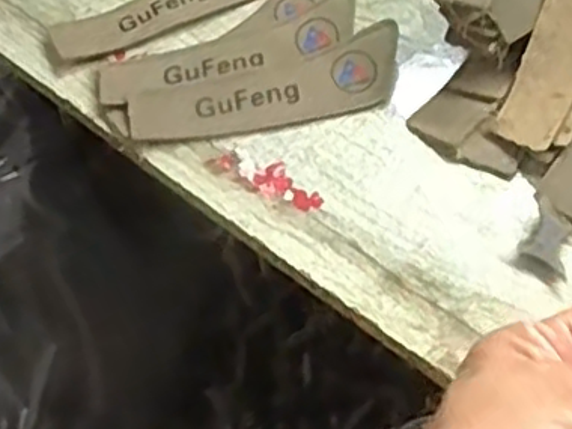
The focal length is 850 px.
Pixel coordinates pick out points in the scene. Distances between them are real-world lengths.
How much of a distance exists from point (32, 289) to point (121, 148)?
35.4cm

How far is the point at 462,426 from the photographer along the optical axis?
9.77 inches

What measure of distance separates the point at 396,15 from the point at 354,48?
0.050 m

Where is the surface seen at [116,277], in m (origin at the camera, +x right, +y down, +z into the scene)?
(-0.160, 0.059, 0.836)

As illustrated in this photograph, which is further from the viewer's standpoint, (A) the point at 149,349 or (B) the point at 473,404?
(A) the point at 149,349

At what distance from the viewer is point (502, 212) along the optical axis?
42.5 cm

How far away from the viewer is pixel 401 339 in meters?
0.402

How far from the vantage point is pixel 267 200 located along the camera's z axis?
17.74 inches

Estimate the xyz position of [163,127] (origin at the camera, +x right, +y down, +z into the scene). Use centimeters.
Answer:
(-6.8, -4.9, 47.8)

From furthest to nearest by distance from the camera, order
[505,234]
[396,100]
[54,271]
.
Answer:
[54,271] > [396,100] > [505,234]

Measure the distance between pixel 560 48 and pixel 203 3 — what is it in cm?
22.2

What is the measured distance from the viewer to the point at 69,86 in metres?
0.516

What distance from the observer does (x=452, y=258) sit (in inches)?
16.42

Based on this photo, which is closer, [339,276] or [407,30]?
[339,276]

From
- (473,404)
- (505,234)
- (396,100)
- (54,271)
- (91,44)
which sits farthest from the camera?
(54,271)

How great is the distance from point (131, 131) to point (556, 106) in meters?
0.230

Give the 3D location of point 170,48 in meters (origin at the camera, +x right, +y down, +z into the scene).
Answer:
(-0.069, -0.101, 0.518)

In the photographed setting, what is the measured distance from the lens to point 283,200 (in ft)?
1.468

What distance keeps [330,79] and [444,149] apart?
7.8cm

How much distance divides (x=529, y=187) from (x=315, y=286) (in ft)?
0.396

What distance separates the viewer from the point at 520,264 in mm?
410

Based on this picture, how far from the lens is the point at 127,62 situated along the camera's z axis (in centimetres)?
51.4

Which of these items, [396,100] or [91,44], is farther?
[91,44]
